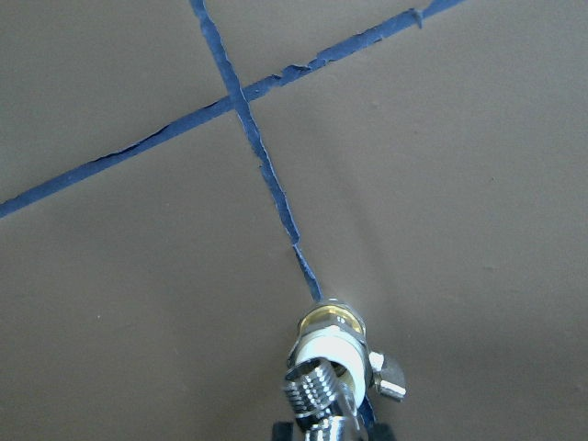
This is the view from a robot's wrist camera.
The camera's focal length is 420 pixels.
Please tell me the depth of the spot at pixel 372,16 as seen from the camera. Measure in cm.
27.3 cm.
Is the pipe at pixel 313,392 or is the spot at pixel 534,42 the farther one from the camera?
The spot at pixel 534,42.
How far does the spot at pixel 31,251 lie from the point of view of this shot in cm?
31.6 cm.
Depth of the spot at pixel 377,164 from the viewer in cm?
27.8 cm.
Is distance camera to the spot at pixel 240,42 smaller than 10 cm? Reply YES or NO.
NO.
